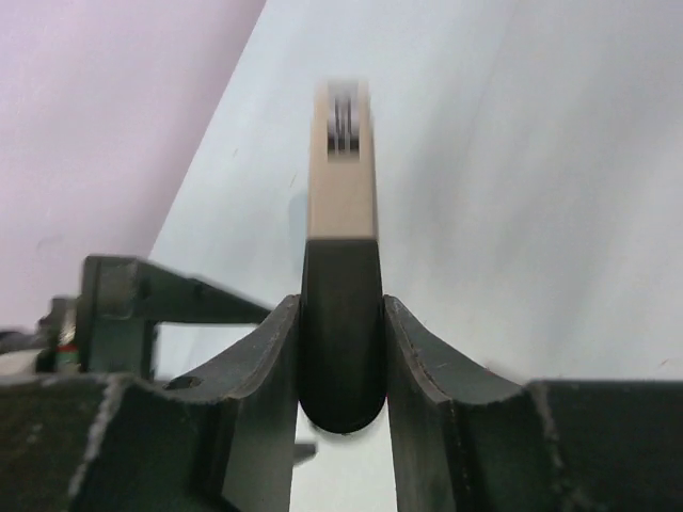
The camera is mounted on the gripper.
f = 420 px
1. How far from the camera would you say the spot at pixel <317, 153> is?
0.133 m.
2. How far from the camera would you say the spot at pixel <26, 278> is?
0.590 m.
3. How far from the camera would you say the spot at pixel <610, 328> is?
0.255 m.
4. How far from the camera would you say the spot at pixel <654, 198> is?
0.260 m.
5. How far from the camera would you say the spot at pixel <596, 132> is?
0.293 m.
